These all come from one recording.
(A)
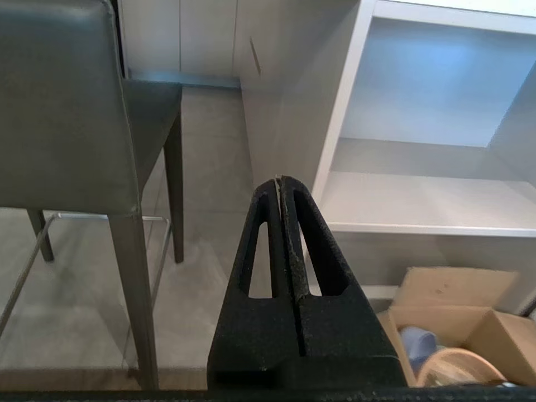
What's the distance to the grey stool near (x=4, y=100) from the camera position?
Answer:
38.1cm
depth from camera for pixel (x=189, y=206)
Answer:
136.2cm
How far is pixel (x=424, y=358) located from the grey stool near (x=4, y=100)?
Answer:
90.3cm
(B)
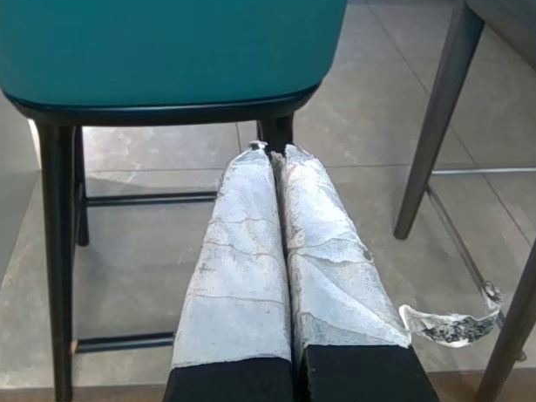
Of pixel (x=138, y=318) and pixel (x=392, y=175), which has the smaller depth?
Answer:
pixel (x=138, y=318)
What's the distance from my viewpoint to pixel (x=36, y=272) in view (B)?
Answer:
113.1cm
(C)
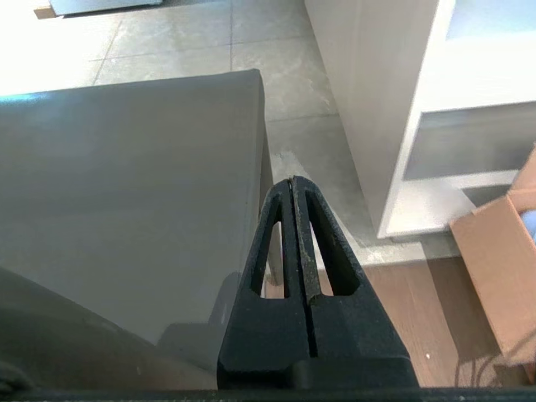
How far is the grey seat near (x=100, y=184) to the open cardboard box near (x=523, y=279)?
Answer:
71.2cm
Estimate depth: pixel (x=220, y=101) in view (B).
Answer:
60.0cm
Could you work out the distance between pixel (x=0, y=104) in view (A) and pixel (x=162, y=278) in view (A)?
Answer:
77.8cm
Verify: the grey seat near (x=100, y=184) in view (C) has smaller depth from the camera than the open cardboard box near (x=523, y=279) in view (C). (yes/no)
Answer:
yes
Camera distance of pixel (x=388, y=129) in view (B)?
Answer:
164.7cm
